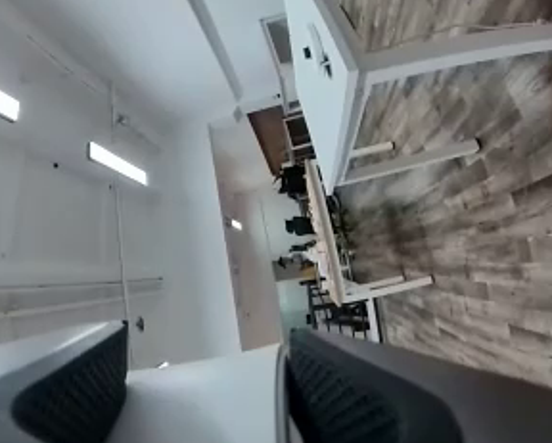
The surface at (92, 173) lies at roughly 121.5 inches from the camera.
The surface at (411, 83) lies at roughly 63.4 inches from the camera.
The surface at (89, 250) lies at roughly 115.3 inches from the camera.
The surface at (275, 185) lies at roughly 232.0 inches from the camera.
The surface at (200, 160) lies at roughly 183.1 inches from the camera.
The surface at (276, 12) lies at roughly 116.1 inches from the camera.
